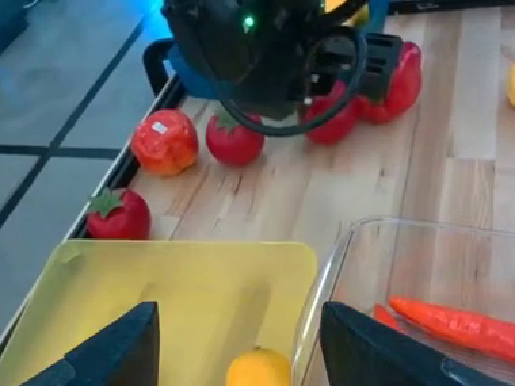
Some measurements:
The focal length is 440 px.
Q: In 3D, how far are the fingertips from the translucent yellow bin at (227, 286)?
A: I estimate 12.5 inches.
